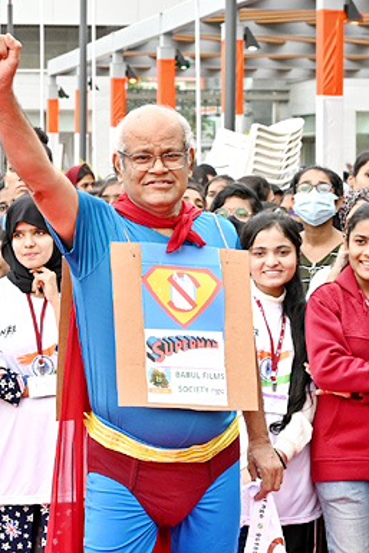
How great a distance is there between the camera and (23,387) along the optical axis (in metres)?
5.15

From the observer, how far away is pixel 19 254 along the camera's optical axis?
5.19 m

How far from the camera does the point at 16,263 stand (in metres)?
5.29

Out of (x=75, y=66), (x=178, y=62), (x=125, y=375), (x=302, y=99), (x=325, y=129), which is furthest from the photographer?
(x=302, y=99)

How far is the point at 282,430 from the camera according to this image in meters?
5.24

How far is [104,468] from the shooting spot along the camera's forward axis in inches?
159

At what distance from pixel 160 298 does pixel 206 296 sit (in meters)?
0.16

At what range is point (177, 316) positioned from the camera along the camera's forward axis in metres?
3.99

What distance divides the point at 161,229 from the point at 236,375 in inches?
19.8

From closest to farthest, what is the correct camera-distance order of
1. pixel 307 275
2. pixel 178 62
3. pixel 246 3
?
pixel 307 275
pixel 246 3
pixel 178 62

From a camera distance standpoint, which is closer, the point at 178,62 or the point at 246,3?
the point at 246,3

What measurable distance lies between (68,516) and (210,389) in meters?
0.66

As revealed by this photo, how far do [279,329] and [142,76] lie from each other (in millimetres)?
36813

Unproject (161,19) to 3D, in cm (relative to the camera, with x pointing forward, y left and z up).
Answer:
(2714, 47, 531)

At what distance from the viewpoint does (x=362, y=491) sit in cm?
504

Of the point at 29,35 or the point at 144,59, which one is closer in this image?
the point at 144,59

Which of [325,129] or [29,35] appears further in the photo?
[29,35]

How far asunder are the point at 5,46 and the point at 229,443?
1438mm

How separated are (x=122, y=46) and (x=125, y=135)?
2756 cm

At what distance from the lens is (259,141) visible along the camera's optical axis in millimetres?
14259

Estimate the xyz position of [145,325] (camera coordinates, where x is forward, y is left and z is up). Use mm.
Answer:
(3941, 116, -145)

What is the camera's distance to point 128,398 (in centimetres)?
390

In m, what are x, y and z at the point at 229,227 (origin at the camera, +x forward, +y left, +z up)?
(4.30, -0.14, 0.16)
